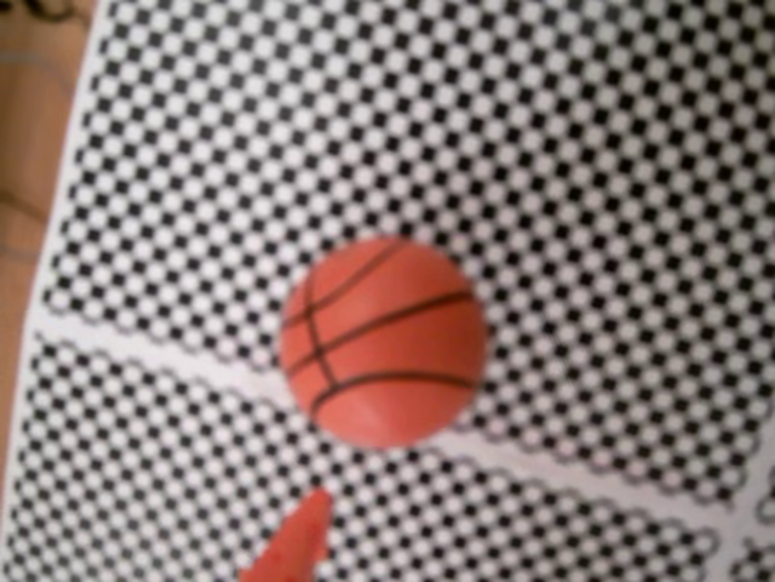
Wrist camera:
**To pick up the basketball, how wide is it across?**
Around 50mm, I'd say.

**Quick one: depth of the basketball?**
I'd say 93mm.

